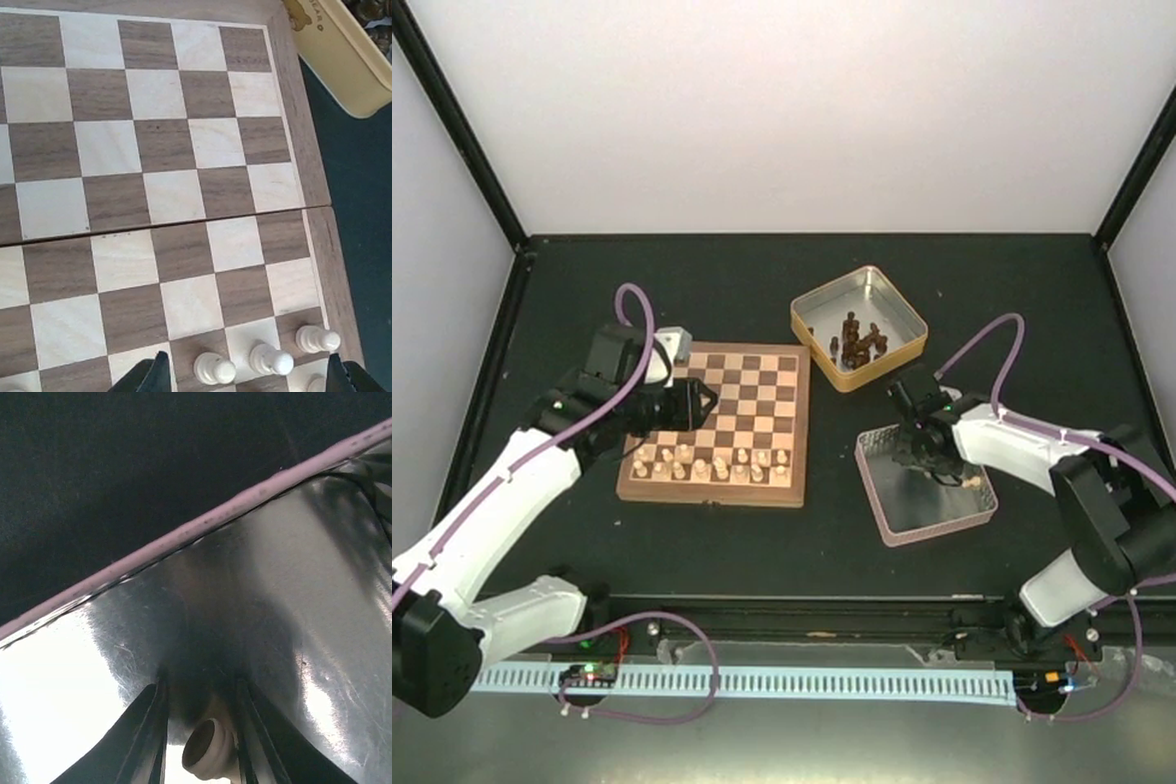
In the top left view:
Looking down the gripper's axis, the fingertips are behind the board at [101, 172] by 6.1 in.
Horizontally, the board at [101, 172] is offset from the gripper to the left.
